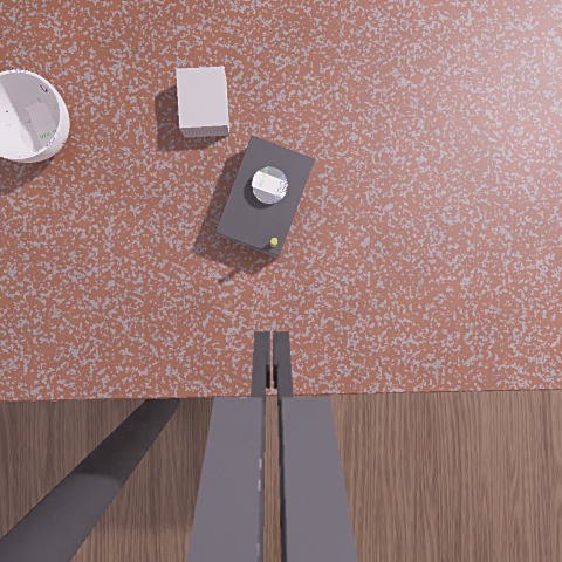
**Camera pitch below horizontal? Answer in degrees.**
87

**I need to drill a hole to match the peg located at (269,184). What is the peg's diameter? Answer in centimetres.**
3.4

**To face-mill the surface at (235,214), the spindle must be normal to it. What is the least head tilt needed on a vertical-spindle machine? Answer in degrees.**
0

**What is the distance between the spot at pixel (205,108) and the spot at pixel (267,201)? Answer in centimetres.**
11.3

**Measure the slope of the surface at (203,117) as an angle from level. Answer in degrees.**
0

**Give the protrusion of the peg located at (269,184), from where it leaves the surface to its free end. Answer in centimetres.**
0.9

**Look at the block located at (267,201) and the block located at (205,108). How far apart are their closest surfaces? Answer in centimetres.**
2.6

